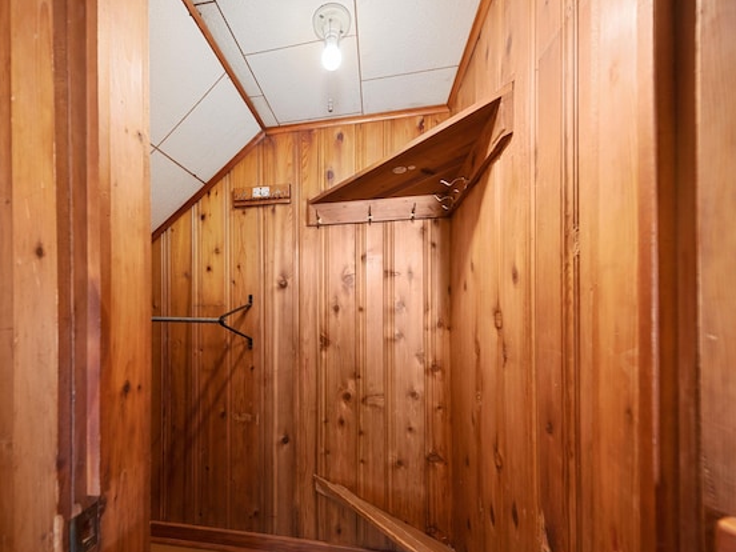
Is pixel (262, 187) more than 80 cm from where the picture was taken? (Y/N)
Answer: Y
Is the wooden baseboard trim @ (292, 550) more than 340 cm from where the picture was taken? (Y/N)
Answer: N
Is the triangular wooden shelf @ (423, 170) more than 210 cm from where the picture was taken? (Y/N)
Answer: N
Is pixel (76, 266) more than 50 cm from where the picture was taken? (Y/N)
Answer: Y
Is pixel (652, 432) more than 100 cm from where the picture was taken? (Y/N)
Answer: N
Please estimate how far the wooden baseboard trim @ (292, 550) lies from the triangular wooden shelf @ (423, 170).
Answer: 173.6 cm
